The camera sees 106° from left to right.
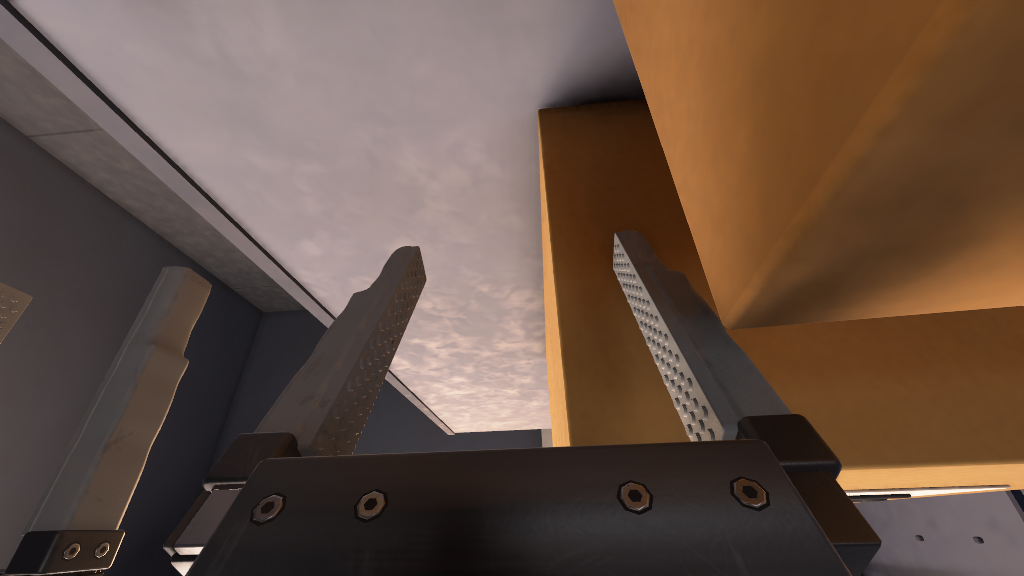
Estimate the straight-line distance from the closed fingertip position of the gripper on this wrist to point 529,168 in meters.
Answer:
0.182

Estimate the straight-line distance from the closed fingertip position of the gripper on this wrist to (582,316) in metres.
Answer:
0.049

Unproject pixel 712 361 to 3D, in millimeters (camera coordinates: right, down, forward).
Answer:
(45, 17, 89)

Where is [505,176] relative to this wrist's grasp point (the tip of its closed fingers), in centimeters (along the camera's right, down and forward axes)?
(-0.8, -8.2, 16.7)

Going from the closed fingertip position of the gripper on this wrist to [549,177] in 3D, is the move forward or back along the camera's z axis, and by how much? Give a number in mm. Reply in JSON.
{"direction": "forward", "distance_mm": 76}

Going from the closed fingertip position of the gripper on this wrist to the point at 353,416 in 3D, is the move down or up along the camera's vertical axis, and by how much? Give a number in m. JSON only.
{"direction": "down", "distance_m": 0.045}

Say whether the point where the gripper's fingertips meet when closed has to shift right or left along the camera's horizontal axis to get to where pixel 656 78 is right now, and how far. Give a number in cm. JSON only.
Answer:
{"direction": "right", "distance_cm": 4.0}

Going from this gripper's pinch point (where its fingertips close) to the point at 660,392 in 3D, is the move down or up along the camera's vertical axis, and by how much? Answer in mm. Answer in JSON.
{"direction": "down", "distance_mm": 59}

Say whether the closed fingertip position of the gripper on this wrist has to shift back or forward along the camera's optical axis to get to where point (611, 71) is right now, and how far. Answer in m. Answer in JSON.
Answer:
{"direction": "forward", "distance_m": 0.092}

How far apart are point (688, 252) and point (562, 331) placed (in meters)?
0.081

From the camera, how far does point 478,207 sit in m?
0.366

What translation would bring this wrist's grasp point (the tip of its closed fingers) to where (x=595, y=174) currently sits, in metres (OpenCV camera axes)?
(0.049, -0.056, 0.073)

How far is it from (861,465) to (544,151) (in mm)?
220

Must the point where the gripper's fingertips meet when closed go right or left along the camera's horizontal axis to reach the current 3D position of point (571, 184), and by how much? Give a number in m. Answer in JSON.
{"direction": "right", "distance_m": 0.034}

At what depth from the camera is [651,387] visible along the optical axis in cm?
17.1

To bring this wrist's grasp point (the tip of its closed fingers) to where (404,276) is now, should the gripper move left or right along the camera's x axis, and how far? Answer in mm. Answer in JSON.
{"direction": "left", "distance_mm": 42}

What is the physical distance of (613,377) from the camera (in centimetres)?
17.5

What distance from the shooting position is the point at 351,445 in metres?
0.096

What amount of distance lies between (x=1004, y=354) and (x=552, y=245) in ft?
0.653

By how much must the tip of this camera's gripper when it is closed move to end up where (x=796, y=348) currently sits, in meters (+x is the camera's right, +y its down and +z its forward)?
(0.124, 0.040, 0.007)
